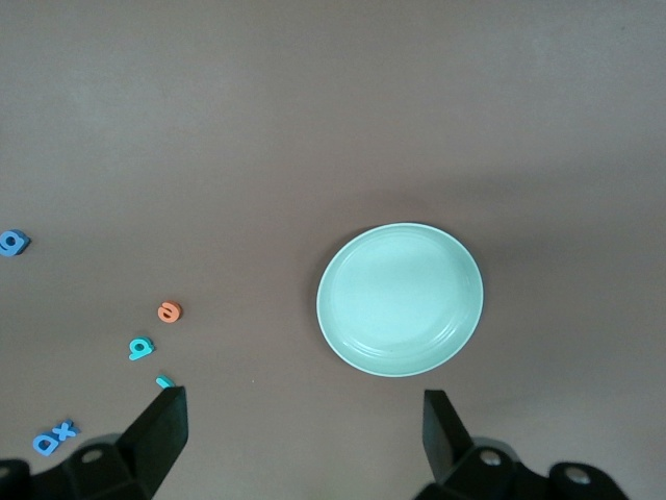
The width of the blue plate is 0.196 metres.
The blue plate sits 0.495 metres from the camera.
